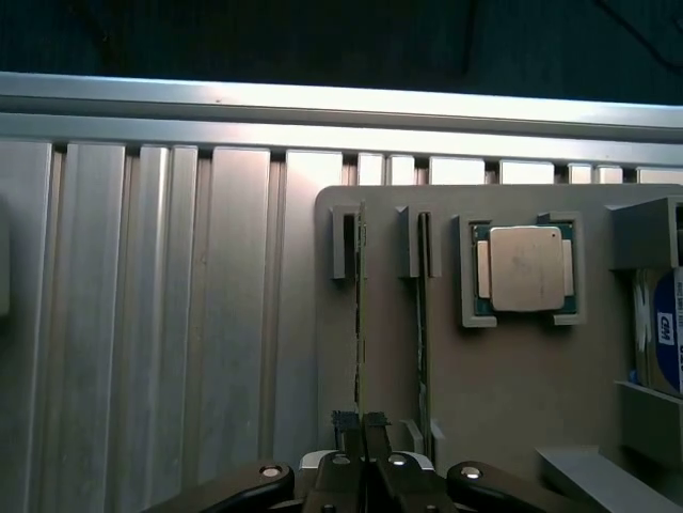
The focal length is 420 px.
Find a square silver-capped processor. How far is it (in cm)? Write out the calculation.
Position in the image: (525, 253)
Edge pixels: (526, 227), (526, 311)
Span in pixels = 311 - 227 = 84 px
Actual span ≈ 4.2 cm
Distance from the camera = focal length · actual span / span in pixels = 420 · 4.2 / 84 = 21.0 cm
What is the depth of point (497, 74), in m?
1.11
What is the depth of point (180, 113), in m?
0.23
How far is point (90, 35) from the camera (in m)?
1.06
